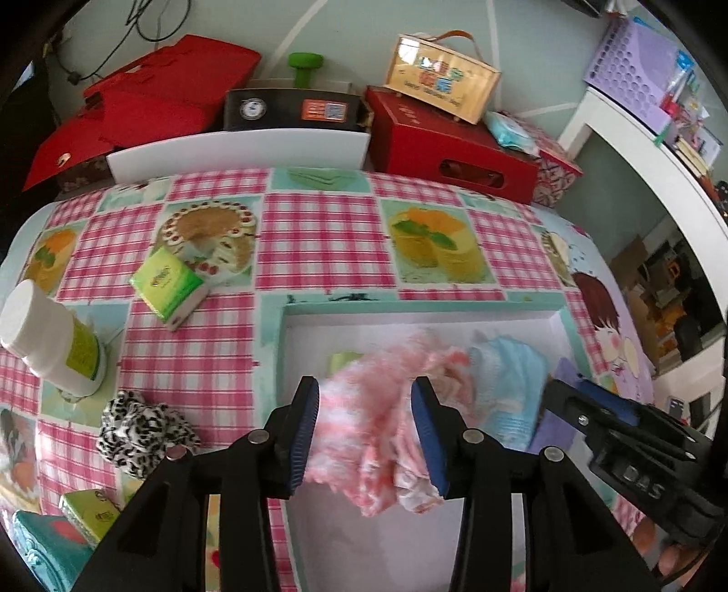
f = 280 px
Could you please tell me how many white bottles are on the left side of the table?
One bottle
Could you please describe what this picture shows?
A black gripper is held over a tray of soft pink and blue items on a table with a checked, fruit-patterned cloth, with a bottle, small packets and boxes around it.
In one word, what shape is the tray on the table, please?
Rectangular
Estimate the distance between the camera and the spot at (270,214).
Its depth is about 25.3 cm.
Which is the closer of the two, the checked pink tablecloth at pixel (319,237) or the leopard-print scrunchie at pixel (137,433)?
It's the leopard-print scrunchie.
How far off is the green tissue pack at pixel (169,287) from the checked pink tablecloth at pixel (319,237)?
14.1 cm or so.
